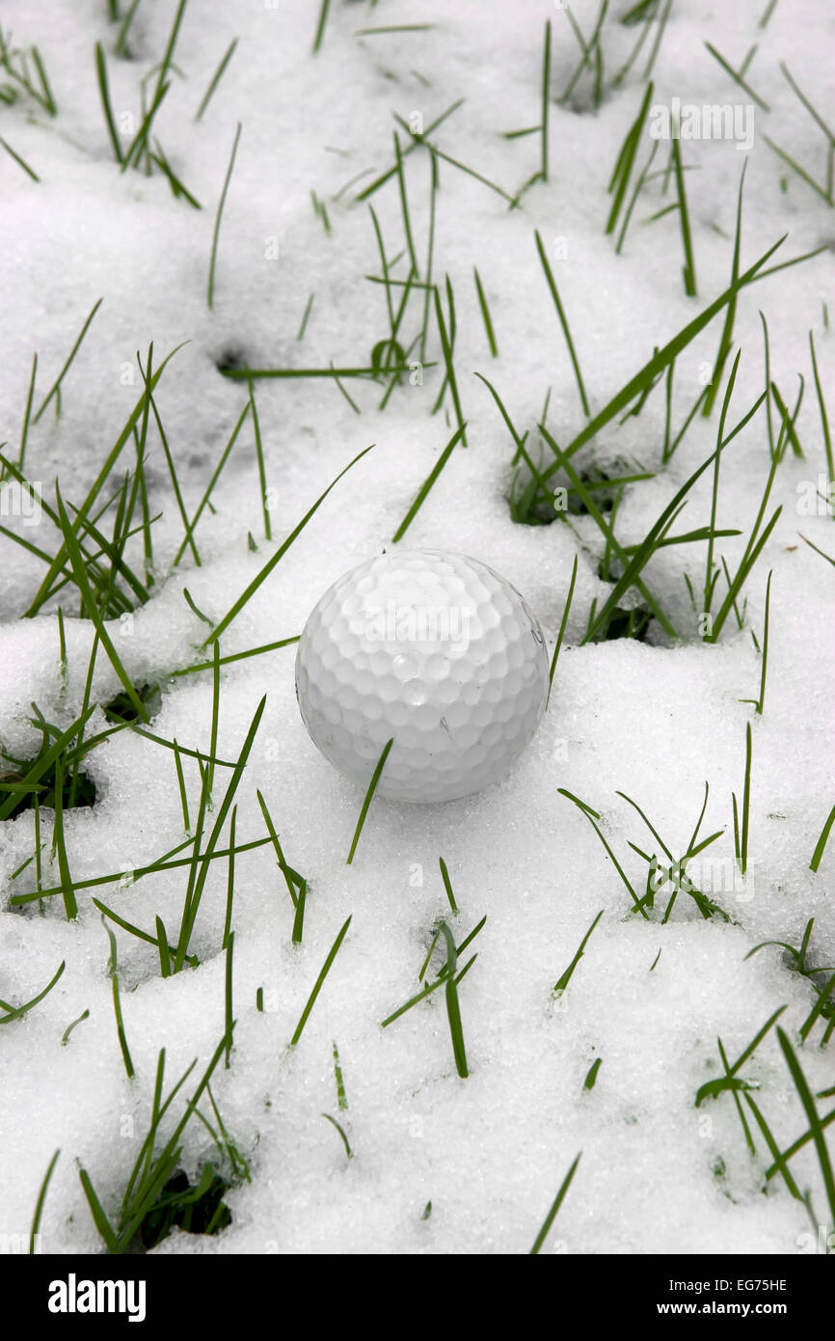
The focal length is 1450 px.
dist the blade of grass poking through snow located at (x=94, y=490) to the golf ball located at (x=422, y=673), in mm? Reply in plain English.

Measured point to point, the blade of grass poking through snow located at (x=94, y=490) and the golf ball located at (x=422, y=673) are 78 mm apart.

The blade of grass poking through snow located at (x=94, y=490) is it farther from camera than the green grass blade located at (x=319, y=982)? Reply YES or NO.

YES

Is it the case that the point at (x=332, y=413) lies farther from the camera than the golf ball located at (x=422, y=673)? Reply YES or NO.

YES

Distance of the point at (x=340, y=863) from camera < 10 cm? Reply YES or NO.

NO

